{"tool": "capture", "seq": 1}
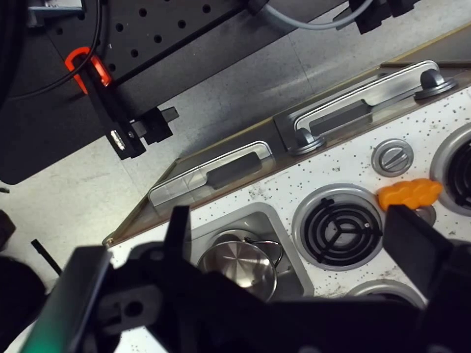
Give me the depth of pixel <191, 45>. 33.8 centimeters.
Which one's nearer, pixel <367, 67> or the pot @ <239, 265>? The pot @ <239, 265>.
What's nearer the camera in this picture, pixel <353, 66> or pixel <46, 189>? Pixel <353, 66>.
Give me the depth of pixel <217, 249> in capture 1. 58.6 centimeters.
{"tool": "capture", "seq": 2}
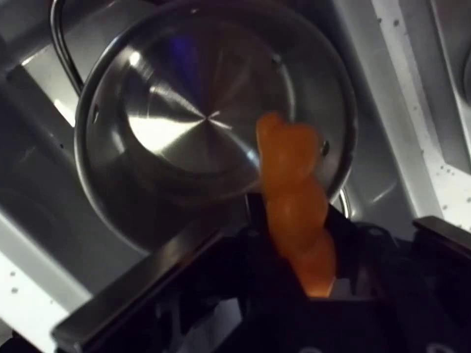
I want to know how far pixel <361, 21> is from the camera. 16.5 centimeters.
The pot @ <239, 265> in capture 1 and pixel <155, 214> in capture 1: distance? 17.7 centimeters.
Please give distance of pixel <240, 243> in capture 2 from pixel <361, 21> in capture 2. 11.9 centimeters.
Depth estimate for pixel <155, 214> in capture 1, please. 64.6 centimeters.
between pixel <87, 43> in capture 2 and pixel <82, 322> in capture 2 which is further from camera Pixel <87, 43> in capture 2.
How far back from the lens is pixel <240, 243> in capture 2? 11.7 centimeters.
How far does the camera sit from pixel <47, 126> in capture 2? 20.3 centimeters.
